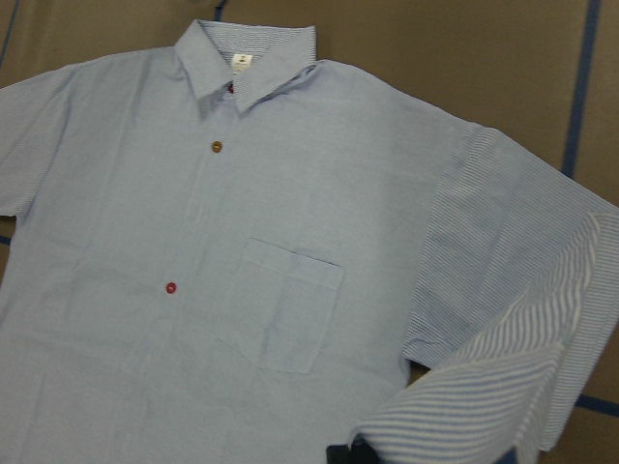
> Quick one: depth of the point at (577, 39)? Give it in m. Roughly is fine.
0.39
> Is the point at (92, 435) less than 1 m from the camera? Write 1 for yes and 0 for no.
1
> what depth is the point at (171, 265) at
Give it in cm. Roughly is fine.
50
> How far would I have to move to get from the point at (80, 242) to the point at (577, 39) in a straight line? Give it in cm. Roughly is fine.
58
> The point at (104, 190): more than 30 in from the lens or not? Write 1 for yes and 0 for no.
0
